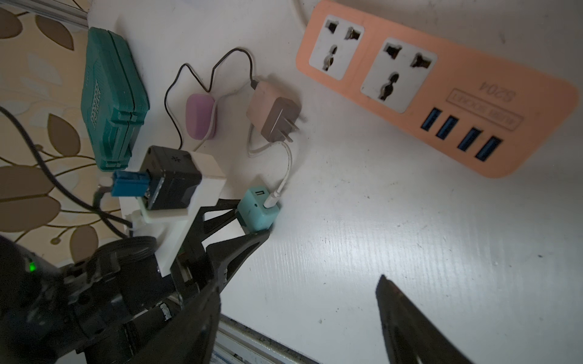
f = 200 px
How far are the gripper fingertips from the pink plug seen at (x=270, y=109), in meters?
That's about 0.152 meters.
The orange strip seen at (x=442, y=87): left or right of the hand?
The orange strip seen at (x=442, y=87)? right.
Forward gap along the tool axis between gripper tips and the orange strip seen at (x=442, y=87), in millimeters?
64 millimeters in the pointing direction.
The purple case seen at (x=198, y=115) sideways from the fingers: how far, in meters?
About 0.134 meters left.
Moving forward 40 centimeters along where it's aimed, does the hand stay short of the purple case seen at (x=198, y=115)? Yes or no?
no
